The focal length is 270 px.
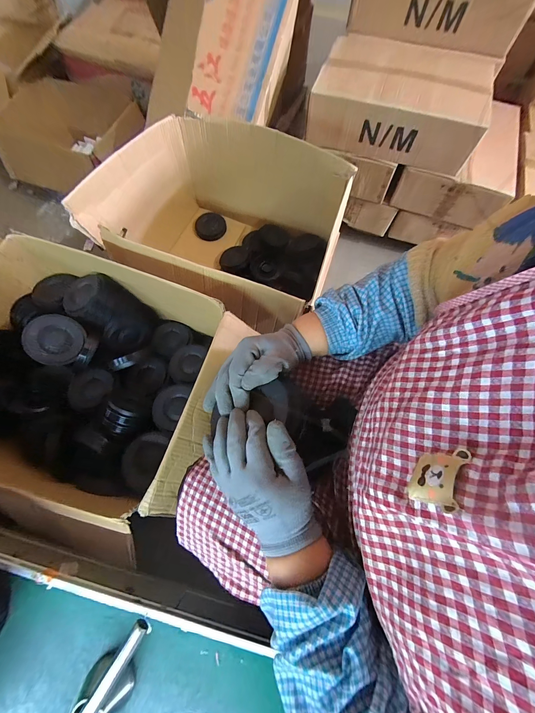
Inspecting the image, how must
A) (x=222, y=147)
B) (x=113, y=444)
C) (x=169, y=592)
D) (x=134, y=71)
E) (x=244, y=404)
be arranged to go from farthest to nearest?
1. (x=134, y=71)
2. (x=222, y=147)
3. (x=113, y=444)
4. (x=169, y=592)
5. (x=244, y=404)

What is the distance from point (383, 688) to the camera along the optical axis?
0.199m

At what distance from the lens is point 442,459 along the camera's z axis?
0.623 feet

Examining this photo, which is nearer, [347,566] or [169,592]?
[347,566]

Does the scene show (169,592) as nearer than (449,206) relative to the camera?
Yes

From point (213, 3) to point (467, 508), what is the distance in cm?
135.8

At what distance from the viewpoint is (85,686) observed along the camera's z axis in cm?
34.7

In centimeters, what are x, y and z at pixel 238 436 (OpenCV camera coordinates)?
(-3.0, 8.4, 28.1)

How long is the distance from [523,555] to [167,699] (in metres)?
0.484

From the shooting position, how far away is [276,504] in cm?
24.7

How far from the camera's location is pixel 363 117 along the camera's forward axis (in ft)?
3.559

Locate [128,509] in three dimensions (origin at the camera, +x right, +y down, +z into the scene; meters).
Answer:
(-0.240, 0.266, 0.463)

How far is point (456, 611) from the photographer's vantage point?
0.539 ft

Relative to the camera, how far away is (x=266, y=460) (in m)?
0.262

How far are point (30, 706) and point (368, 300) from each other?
2.252 ft

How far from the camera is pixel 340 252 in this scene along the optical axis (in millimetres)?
1608

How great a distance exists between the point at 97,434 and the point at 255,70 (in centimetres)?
123.8

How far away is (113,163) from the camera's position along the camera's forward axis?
0.751 meters

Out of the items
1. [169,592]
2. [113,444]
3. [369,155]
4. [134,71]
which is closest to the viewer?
[169,592]

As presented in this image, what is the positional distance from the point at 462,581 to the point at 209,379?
45.3 cm

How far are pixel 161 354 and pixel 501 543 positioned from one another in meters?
0.774

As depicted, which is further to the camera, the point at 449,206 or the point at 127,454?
the point at 449,206

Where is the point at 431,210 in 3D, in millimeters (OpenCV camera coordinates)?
(777, -692, 1263)
